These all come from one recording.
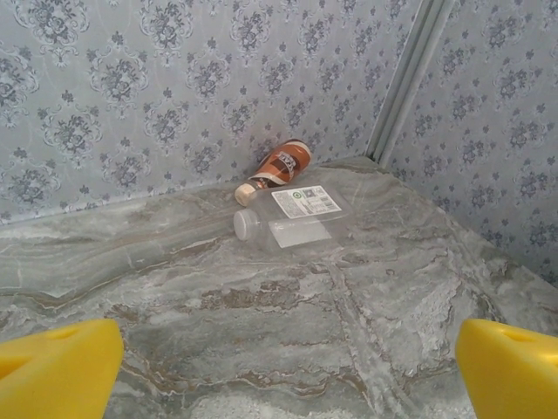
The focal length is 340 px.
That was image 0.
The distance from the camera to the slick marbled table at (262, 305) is 15 inches.
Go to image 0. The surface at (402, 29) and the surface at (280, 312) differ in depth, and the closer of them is the surface at (280, 312).
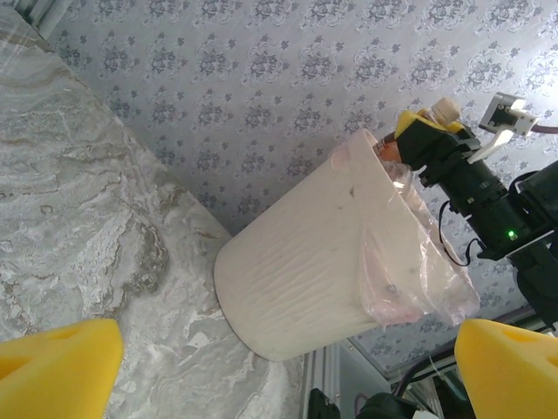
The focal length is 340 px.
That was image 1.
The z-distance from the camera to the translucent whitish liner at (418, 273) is 15 inches.
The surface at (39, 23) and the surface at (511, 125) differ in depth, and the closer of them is the surface at (511, 125).
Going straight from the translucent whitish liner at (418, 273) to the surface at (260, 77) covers 16 inches.
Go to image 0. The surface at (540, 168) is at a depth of 22 inches.
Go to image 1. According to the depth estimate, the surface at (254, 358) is 19 inches from the camera.
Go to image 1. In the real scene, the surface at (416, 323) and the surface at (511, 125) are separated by 20 inches, point to point.
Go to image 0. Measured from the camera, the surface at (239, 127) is 22 inches away.
